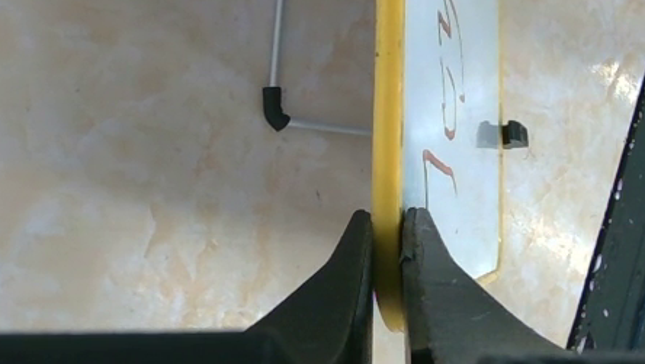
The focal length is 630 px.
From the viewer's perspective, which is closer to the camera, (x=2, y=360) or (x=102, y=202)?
(x=2, y=360)

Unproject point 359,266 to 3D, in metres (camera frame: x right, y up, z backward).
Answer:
(0.006, -0.014, -0.106)

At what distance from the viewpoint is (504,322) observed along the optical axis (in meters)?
0.08

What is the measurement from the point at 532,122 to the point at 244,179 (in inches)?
8.79

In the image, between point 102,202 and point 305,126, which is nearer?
point 102,202

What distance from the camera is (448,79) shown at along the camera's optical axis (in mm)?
197

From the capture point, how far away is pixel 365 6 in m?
0.40

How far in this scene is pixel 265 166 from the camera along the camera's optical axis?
0.37m

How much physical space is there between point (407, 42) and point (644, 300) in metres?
0.45

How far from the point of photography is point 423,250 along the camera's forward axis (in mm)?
112

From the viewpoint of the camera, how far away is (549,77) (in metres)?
0.46

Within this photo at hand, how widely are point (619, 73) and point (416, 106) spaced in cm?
41.8

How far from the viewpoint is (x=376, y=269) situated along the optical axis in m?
0.13

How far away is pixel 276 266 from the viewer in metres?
0.37

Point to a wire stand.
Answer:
[278, 13]

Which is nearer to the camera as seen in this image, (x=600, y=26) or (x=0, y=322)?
(x=0, y=322)

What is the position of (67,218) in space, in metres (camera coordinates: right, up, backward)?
(-0.124, -0.017, -0.324)
